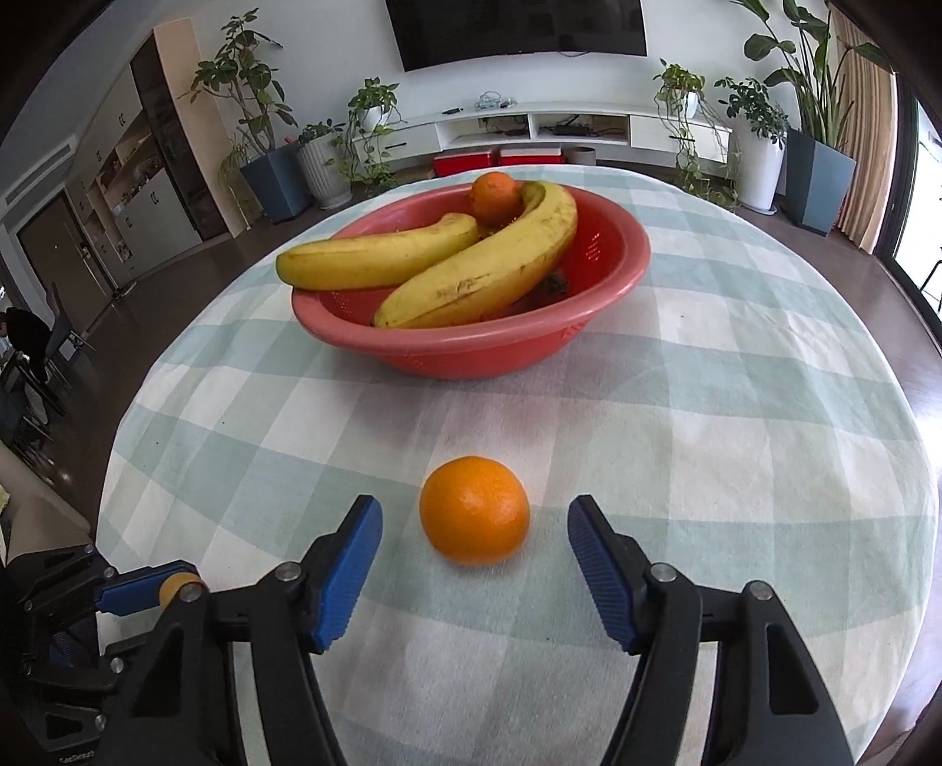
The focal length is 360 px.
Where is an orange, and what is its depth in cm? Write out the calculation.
Pixel: (472, 504)
Edges: (457, 459), (492, 564)
Span in pixels = sqrt((492 - 457)^2 + (564 - 459)^2) = 111 px
Actual span: about 3.8 cm
Distance = focal length * actual span / span in pixels = 360 * 3.8 / 111 = 12.3 cm
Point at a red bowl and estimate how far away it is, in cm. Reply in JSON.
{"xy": [603, 237], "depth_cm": 18.6}
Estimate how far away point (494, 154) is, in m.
1.68
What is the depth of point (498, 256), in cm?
15.3
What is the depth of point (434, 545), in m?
0.12
